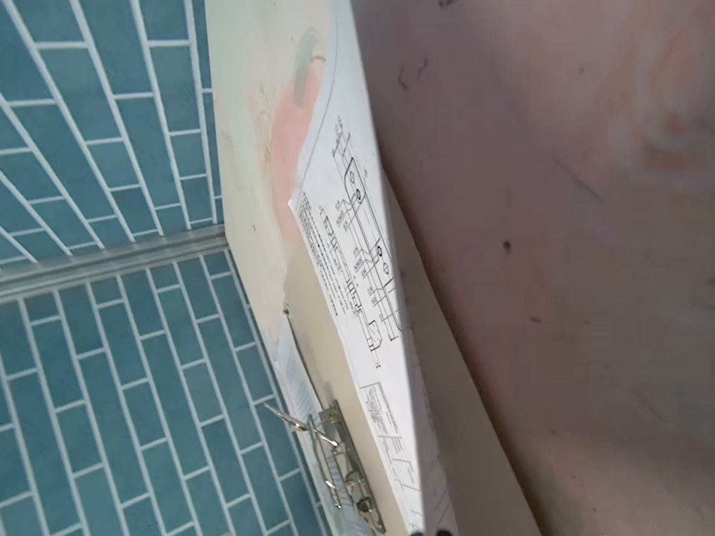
Tell me whether the drawing sheet at (357, 263) is closer to the camera than the spot at pixel (285, 28). (yes/no) -> yes
depth of the spot at pixel (334, 261)
A rough figure will do. -> 211 mm
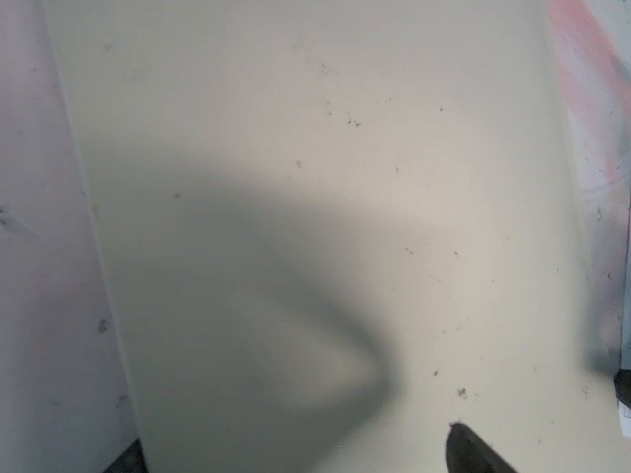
Tell me whether the folder at (305, 139) is closer to the camera than the spot at pixel (583, 5). (yes/no) -> yes
depth of the spot at pixel (235, 222)
A rough figure will do. -> 103 mm
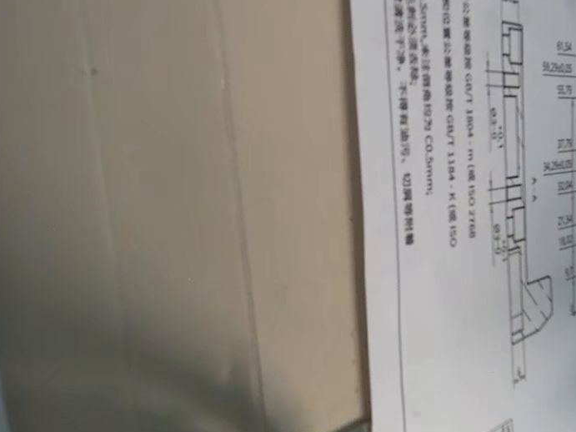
depth of the folder at (133, 99)
A rough figure will do. -> 81 mm
